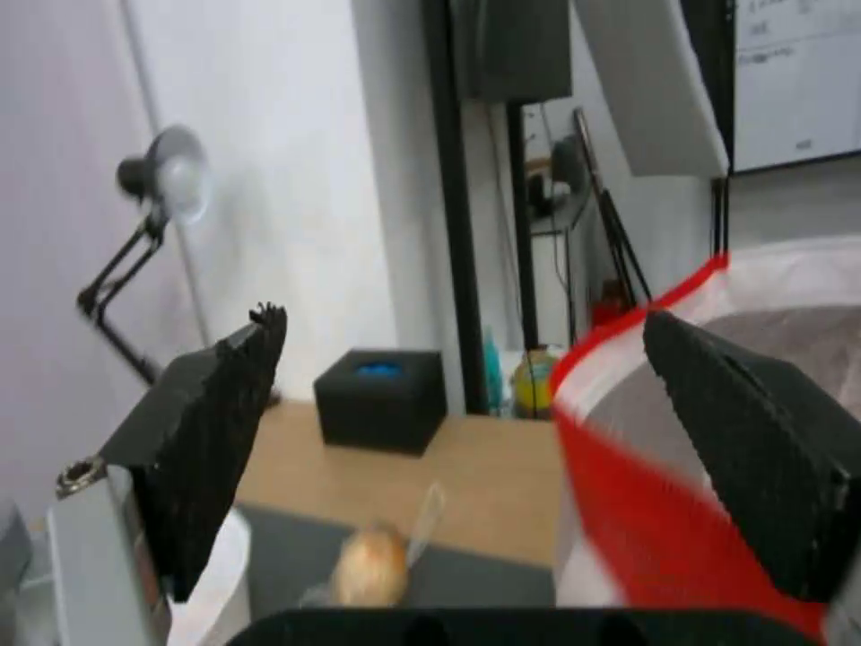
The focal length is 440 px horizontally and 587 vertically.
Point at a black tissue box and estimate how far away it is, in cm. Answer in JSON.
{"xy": [381, 397], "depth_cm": 70.0}
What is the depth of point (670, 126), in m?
1.444
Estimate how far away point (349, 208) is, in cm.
79.6
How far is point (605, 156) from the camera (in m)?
2.460
